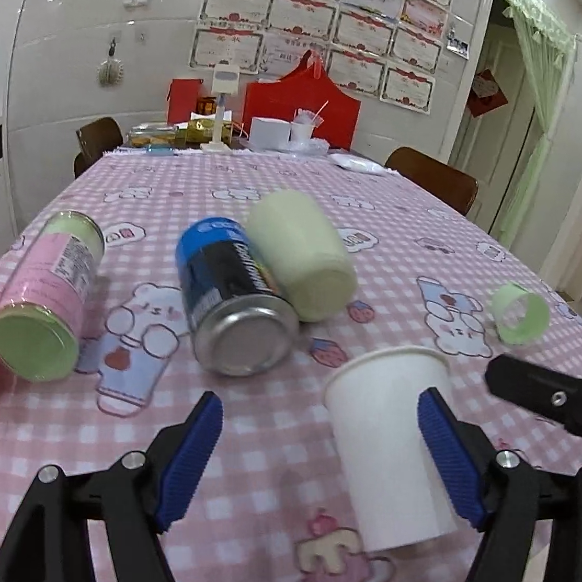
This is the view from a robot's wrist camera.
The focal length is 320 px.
<question>If the white paper cup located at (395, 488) and the green tape roll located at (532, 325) were slid sideways until both sat on one line of sight from the camera, which would be hidden behind the other, the green tape roll or the white paper cup?</question>
<answer>the green tape roll</answer>
<question>If one person said the white paper cup is left of the green tape roll and another said the green tape roll is left of the white paper cup, which claim would be wrong, the second claim or the first claim?</question>
<answer>the second claim</answer>
<question>If you scanned the image starting at its left edge, which would you reach last, the green tape roll or the white paper cup?</question>
<answer>the green tape roll</answer>
<question>Relative to the green tape roll, does the white paper cup belong to the foreground or the background of the shot?</question>
<answer>the foreground</answer>
